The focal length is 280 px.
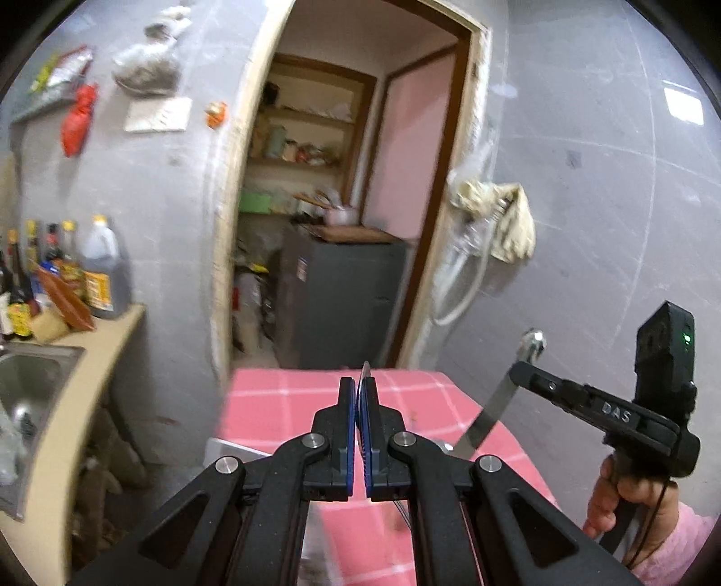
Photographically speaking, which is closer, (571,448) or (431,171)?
(571,448)

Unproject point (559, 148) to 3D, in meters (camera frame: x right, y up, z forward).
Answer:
(0.623, 0.508, 0.563)

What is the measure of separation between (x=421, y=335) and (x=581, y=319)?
1.996 ft

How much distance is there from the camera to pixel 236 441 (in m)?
0.348

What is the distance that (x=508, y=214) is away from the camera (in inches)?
27.99

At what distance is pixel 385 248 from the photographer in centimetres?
128.1

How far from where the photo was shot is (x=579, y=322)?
0.576 meters

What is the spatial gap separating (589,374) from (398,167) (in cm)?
141.6

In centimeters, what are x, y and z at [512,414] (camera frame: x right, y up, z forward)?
(51.4, -32.9, 76.9)

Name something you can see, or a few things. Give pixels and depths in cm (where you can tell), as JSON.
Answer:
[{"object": "pink checked table", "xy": [288, 405], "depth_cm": 42.9}, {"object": "doorway", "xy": [342, 225]}, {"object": "steel sink", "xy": [27, 374]}, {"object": "white basket", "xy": [238, 450], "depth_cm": 33.3}, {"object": "counter", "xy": [94, 360]}]

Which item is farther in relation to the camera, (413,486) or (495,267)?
(495,267)

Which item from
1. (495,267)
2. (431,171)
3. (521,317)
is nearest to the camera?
(521,317)

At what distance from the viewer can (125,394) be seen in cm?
66.4

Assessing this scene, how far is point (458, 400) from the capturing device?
1.686 ft

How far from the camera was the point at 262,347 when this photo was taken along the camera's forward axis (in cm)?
184.7

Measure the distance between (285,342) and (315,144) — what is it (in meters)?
1.448

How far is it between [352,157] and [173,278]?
1623 millimetres

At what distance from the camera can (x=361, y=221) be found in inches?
74.26
